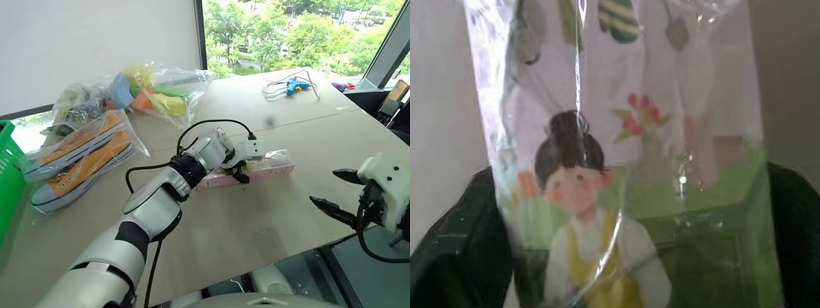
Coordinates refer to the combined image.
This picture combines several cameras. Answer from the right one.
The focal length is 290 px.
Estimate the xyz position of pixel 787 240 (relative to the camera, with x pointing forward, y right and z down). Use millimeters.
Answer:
(71, 41, 21)

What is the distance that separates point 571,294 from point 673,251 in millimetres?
23

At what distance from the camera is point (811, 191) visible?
7.2 cm

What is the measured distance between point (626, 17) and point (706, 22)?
0.017 metres

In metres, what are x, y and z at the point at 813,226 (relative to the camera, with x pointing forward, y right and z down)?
(0.065, 0.043, 0.016)

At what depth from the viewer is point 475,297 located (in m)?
0.063

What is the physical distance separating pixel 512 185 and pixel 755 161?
0.051m

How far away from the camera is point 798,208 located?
0.069 metres

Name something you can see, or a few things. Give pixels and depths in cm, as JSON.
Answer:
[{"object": "box", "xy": [626, 121], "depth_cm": 5.8}]

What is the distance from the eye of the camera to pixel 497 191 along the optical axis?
64 millimetres

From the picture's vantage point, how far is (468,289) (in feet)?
0.201

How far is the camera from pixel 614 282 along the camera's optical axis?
59 mm

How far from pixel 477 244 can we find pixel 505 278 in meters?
0.015

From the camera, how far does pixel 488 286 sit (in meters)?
0.066

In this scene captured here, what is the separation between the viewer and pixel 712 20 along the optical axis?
2.42 inches
